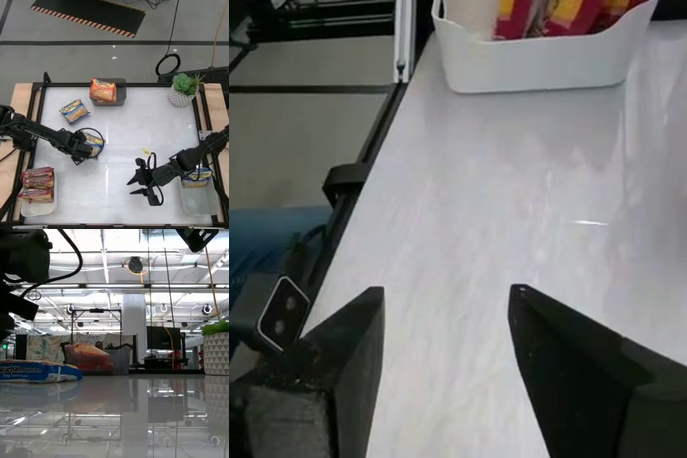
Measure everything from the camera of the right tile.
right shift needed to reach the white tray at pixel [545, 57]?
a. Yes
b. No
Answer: a. Yes
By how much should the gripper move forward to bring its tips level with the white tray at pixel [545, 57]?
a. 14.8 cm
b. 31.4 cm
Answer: b. 31.4 cm
